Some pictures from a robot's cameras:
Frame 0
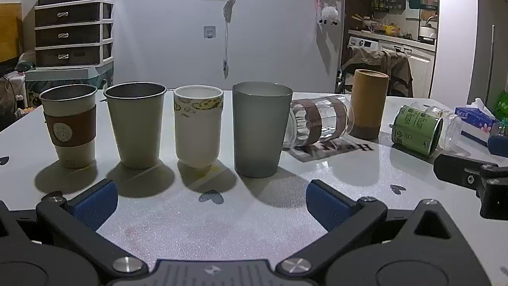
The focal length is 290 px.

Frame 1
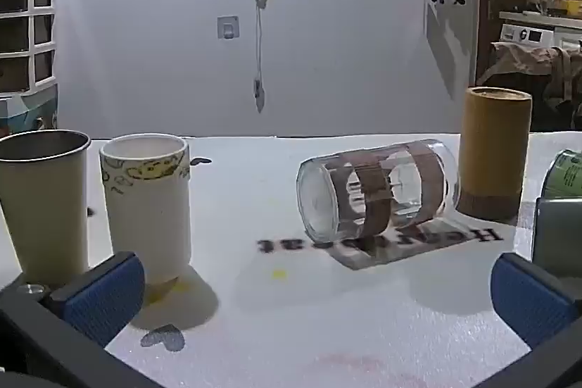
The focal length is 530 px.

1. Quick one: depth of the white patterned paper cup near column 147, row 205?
13.0 in
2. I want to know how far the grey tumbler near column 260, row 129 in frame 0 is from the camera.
13.0 in
